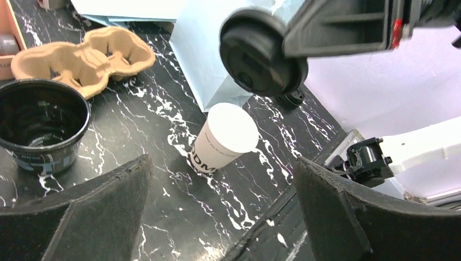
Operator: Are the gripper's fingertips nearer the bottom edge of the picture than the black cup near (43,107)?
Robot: Yes.
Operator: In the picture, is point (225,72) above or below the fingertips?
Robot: In the picture, point (225,72) is above the fingertips.
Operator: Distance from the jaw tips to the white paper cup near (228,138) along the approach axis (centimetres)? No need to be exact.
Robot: Close to 13 centimetres.
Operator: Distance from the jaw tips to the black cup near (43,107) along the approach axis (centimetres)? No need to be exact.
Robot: Close to 12 centimetres.
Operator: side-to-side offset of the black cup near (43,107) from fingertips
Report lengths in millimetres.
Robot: It's 218 millimetres left.
